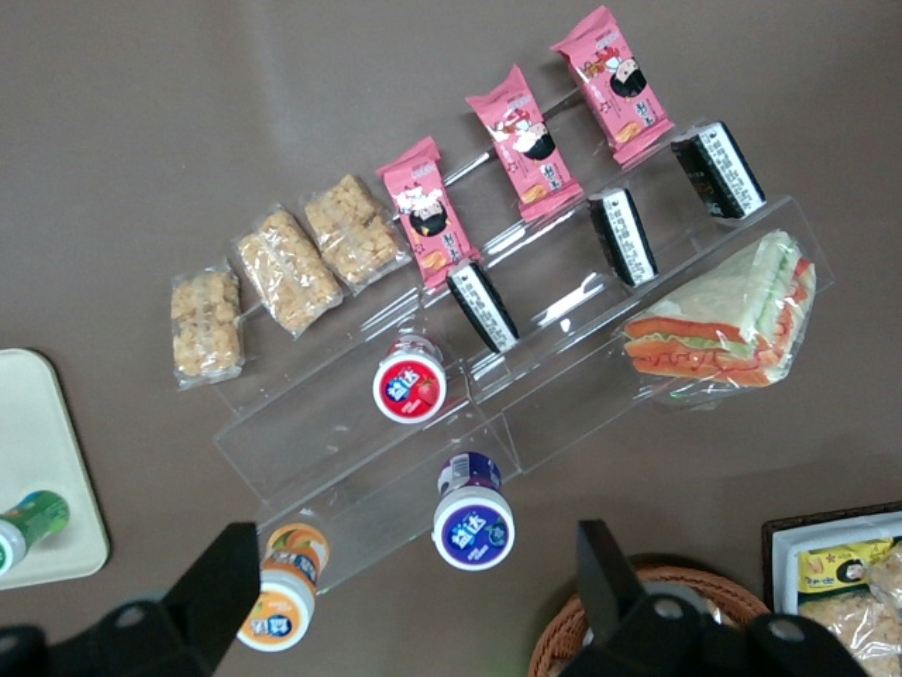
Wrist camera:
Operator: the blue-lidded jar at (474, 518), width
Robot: 51 mm.
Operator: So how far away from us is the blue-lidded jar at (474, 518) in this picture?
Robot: 362 mm.
